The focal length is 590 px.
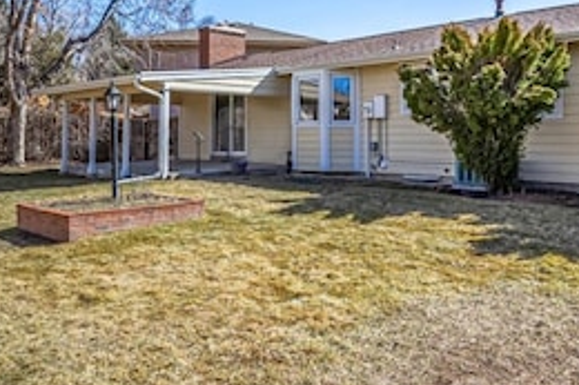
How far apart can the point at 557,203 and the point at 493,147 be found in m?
1.31

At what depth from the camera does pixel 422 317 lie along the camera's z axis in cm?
430

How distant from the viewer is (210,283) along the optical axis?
5225 millimetres

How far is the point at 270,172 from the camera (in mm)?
14657

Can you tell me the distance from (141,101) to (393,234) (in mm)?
11631

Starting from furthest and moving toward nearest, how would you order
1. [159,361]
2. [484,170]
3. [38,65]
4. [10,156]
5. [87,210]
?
1. [38,65]
2. [10,156]
3. [484,170]
4. [87,210]
5. [159,361]

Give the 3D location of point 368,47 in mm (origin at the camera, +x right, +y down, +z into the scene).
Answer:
(2056, -3677, 14429)

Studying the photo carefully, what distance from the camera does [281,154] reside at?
15365 mm

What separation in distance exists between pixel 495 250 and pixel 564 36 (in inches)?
204

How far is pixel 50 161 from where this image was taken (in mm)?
21092

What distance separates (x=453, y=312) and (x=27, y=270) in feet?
12.8

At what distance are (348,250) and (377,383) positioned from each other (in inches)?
112

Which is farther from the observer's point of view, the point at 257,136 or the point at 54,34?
the point at 54,34

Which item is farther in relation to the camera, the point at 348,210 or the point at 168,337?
the point at 348,210

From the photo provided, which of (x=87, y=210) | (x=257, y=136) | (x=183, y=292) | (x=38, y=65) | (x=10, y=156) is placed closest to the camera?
(x=183, y=292)

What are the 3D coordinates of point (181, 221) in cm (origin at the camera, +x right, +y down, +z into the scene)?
(-131, 32, 787)

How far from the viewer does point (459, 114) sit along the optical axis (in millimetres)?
9166

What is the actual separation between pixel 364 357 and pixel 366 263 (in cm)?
202

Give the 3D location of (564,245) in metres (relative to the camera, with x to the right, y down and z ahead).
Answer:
(2.93, 0.55, 5.99)

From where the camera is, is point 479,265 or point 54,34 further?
point 54,34

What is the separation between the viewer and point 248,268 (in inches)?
222

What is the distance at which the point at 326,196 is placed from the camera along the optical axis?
984 centimetres

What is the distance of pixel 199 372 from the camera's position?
3629 mm
